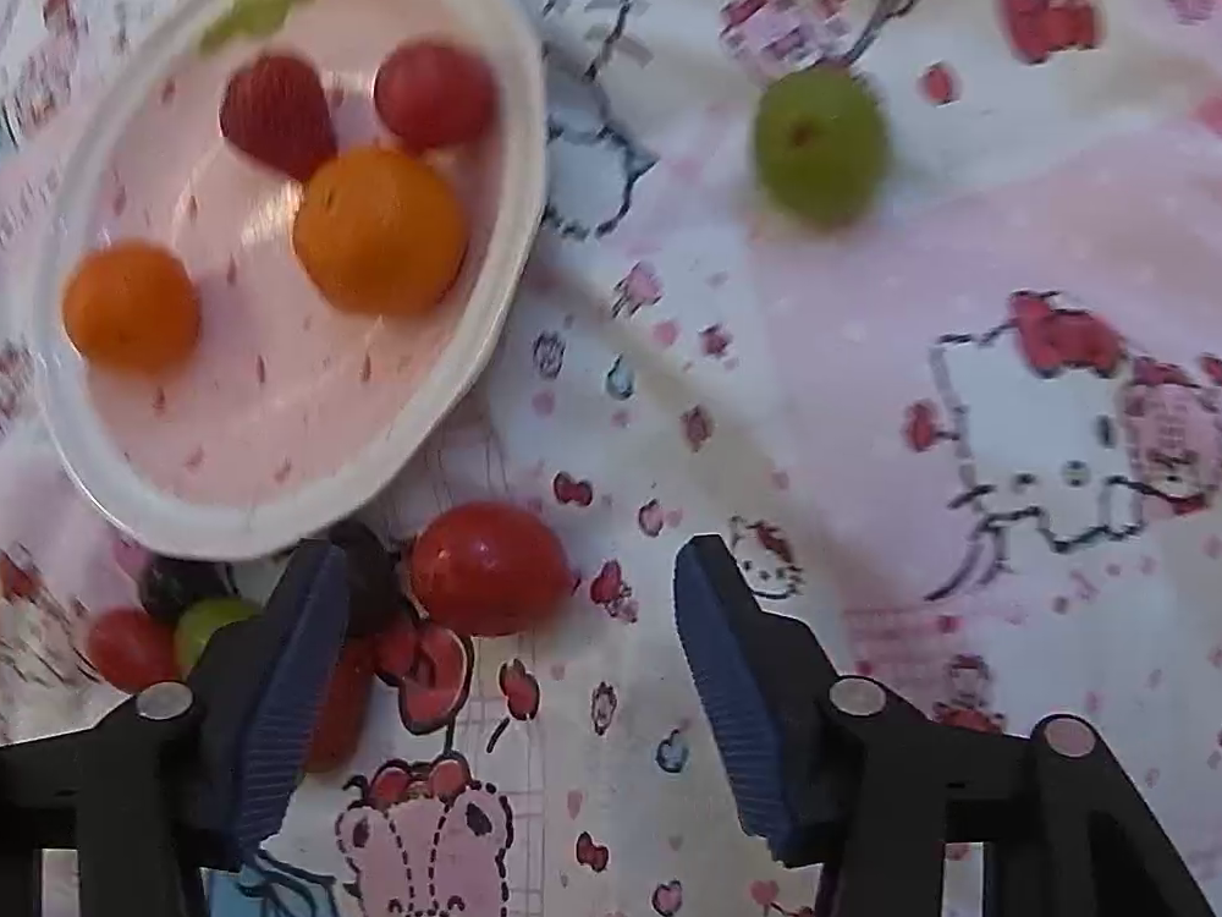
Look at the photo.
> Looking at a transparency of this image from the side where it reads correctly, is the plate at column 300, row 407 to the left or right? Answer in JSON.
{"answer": "left"}
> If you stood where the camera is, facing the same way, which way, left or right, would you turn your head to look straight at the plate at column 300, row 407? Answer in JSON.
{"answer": "left"}
